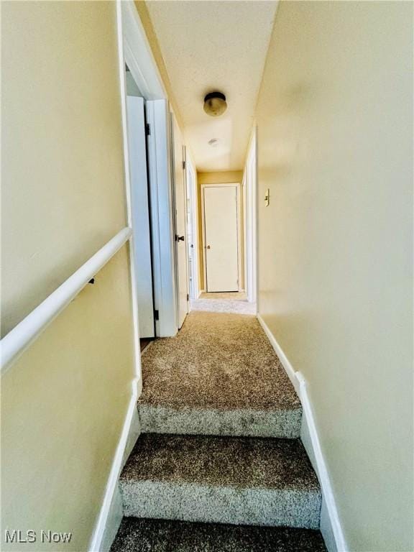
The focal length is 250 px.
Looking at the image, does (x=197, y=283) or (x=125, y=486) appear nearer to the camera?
(x=125, y=486)

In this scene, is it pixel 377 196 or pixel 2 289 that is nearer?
pixel 2 289

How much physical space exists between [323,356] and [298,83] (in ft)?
4.06

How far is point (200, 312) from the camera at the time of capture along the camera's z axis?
299 cm

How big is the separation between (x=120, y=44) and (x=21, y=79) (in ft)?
2.57

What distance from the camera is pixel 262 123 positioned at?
2.12 meters

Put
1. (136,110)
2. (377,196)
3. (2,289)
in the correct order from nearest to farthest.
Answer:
(2,289) < (377,196) < (136,110)

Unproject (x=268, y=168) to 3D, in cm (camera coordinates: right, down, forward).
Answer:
(47, -83, 190)

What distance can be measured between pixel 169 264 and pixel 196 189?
2.95 meters

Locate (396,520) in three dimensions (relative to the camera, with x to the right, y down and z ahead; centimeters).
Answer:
(42, 55, 55)

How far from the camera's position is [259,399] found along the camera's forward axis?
120 cm

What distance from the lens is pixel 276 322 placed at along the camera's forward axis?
5.60 ft

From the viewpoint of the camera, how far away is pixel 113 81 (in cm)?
102

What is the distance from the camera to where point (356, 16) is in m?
0.67

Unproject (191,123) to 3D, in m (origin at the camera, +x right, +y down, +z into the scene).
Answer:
(-0.18, -1.74, 2.82)

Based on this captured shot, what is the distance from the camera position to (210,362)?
5.27 ft

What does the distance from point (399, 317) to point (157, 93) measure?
2.05 m

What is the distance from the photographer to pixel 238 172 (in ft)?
15.4

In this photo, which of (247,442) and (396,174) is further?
(247,442)

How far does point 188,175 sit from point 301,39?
2.54 m

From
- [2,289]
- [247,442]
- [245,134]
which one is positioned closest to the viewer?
[2,289]

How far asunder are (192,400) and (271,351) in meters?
0.75

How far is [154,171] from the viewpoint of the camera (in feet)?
6.31
